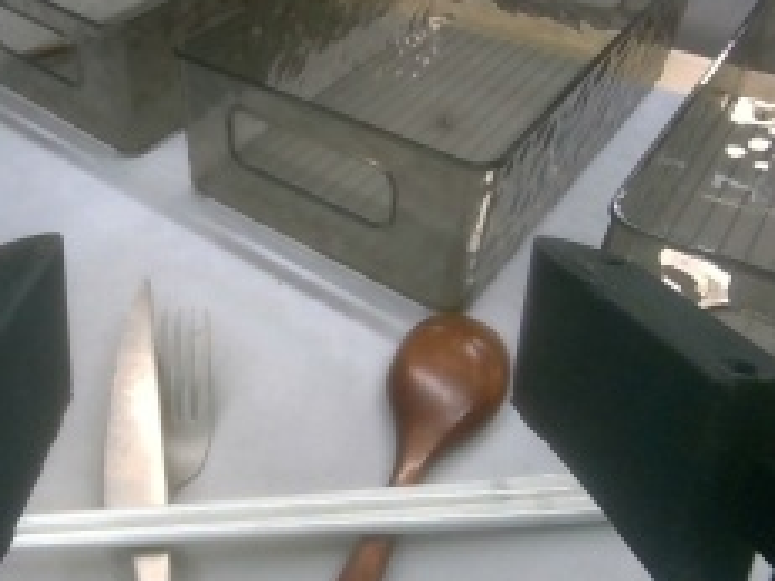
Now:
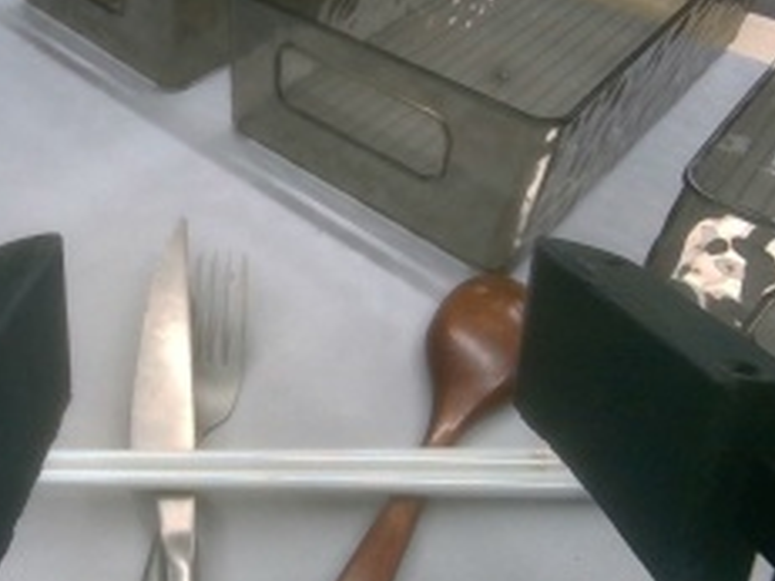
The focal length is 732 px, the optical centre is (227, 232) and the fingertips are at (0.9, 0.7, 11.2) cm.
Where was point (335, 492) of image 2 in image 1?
[308, 537]
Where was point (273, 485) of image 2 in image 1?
[247, 533]
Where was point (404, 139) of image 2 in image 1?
[354, 190]
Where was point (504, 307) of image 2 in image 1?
[461, 344]
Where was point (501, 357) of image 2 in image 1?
[461, 392]
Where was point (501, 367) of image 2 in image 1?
[461, 402]
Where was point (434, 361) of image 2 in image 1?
[396, 401]
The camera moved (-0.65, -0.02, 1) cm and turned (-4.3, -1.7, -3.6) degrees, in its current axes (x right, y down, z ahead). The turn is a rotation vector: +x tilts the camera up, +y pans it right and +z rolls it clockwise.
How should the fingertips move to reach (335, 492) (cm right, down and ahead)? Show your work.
Match in image 1: (308, 537)
Lens distortion: small
With the camera's turn undone = (308, 537) rotated by (4.3, 1.7, 3.6) degrees = (310, 480)
Parallax in x = 310 − 335 = -25 px
Pixels from centre = 310 − 227 = 83 px
Depth = (focal length × move right − pixels from centre × move ahead) / parallax = (732 × (-0.65) − 83 × 1) / (-25) = (-475.8 − 83) / (-25) = -558.8 / (-25) = 22.4 cm
Right of the camera = (x − centre x) × depth / focal length = (335 − 227) × 22.4 / 732 = 3.3 cm
Down from the camera = (y − centre y) × depth / focal length = (492 − 232) × 22.4 / 732 = 8.0 cm
Offset = (right, down, depth) − fingertips = (3.3, 8.0, 22.4) − (0.9, 0.7, 11.2) = (2.4, 7.3, 11.2) cm
Between the fingers? no
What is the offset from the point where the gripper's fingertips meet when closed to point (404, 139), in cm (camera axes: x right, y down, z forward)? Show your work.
Match in image 1: (354, 190)
Lens distortion: small
With the camera's turn undone = (354, 190) rotated by (4.3, 1.7, 3.6) degrees = (382, 143)
Parallax in x = 382 − 404 = -22 px
Pixels from centre = 382 − 227 = 155 px
Depth = (focal length × move right − pixels from centre × move ahead) / parallax = (732 × (-0.65) − 155 × 1) / (-22) = (-475.8 − 155) / (-22) = -630.8 / (-22) = 28.7 cm
Right of the camera = (x − centre x) × depth / focal length = (404 − 227) × 28.7 / 732 = 6.9 cm
Down from the camera = (y − centre y) × depth / focal length = (139 − 232) × 28.7 / 732 = -3.6 cm
Offset = (right, down, depth) − fingertips = (6.9, -3.6, 28.7) − (0.9, 0.7, 11.2) = (6.0, -4.3, 17.5) cm
Between the fingers? no
